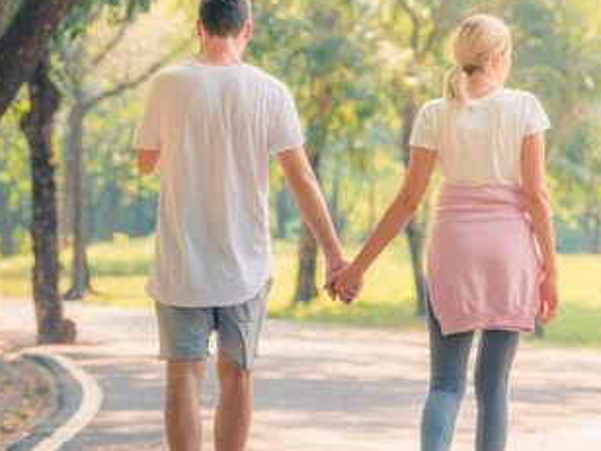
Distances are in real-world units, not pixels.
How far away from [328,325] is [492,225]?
22.7 m

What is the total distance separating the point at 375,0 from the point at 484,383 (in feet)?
92.0

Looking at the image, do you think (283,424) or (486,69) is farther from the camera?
(283,424)

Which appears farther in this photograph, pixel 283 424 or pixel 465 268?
pixel 283 424

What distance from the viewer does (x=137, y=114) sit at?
5286 centimetres

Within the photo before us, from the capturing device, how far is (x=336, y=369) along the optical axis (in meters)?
17.7

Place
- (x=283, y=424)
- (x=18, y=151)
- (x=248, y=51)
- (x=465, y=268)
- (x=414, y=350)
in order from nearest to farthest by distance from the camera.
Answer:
(x=465, y=268) < (x=283, y=424) < (x=414, y=350) < (x=248, y=51) < (x=18, y=151)

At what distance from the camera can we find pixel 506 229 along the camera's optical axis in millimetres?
6813

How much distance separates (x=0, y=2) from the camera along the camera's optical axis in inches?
518

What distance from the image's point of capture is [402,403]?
45.6 ft

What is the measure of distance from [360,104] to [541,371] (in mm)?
15250

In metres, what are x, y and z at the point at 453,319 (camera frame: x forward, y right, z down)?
(6.78, 0.56, 0.34)

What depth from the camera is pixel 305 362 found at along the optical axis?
19.0 metres

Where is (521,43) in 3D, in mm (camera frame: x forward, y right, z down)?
(33099, 3958, -3243)

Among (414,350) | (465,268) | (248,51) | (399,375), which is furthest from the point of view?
(248,51)

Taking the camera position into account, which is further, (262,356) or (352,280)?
(262,356)

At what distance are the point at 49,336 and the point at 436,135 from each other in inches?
653

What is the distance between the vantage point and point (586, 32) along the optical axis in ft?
103

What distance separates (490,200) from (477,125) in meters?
0.28

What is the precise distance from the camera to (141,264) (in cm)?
5867

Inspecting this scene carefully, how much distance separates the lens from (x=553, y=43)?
32.6 m

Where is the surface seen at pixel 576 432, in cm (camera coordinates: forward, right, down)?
(1174, 174, 131)

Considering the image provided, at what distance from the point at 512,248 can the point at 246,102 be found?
1.11 m
